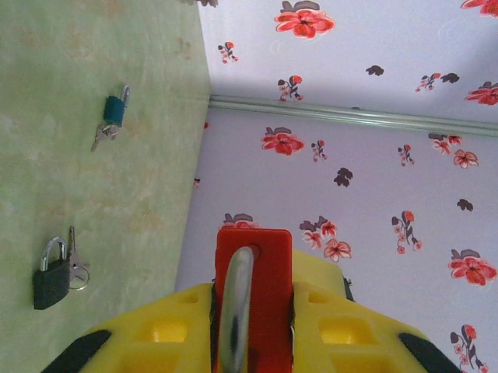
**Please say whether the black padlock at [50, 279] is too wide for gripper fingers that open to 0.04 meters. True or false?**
False

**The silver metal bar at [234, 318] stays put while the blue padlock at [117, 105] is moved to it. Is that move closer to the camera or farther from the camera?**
Closer

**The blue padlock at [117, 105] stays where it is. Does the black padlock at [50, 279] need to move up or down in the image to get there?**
Up

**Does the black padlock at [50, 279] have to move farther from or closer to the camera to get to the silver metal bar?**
Closer

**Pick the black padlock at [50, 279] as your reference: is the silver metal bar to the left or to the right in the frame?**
Right

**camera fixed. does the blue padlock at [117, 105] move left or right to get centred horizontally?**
Right

